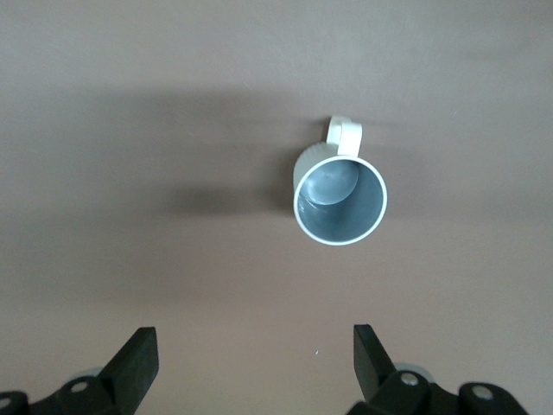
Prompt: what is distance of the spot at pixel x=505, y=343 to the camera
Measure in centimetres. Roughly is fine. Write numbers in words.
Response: forty-nine centimetres

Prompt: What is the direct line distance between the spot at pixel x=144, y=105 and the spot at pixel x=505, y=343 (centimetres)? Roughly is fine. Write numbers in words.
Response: fifty-nine centimetres

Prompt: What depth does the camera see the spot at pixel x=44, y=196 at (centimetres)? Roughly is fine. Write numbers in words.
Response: forty-one centimetres

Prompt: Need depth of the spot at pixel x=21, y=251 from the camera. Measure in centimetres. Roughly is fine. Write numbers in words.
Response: forty-four centimetres

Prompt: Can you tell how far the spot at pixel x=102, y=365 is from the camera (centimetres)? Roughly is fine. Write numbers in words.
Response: fifty-one centimetres

